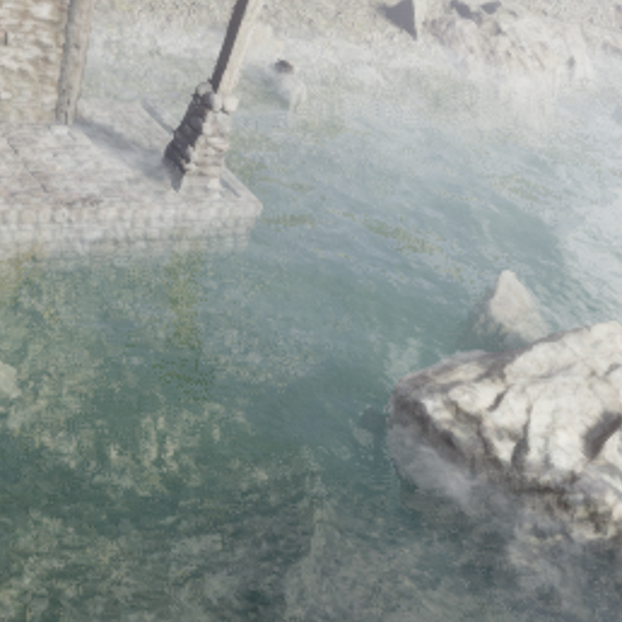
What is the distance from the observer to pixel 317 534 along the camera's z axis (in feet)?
32.4

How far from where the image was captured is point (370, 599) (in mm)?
9331

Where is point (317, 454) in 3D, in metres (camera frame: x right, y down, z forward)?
(0.06, 2.07, 11.14)

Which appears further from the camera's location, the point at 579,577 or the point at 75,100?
the point at 75,100

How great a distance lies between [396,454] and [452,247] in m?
7.00

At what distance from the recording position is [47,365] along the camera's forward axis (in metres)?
10.4

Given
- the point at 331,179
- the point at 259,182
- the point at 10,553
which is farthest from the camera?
the point at 331,179

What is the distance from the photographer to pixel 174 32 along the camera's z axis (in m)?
19.5

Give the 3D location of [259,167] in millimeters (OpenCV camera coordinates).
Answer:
(-1218, -2813, 17028)

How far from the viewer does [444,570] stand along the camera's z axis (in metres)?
10.3

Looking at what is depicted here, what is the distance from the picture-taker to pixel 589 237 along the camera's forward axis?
20794mm

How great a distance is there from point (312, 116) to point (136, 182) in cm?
697

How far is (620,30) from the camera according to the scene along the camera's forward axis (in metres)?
32.1

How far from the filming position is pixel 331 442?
1149cm

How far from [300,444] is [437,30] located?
17346mm

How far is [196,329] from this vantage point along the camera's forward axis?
12.3 meters

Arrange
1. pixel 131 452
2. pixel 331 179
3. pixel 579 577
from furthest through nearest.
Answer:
pixel 331 179, pixel 579 577, pixel 131 452

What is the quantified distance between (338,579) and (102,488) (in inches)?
123

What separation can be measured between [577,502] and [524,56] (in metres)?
17.9

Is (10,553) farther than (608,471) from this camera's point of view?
No

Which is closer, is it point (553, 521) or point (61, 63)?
point (553, 521)

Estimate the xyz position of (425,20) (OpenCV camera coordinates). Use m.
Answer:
(2.83, -7.91, 25.66)

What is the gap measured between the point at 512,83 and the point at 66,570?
20875 millimetres
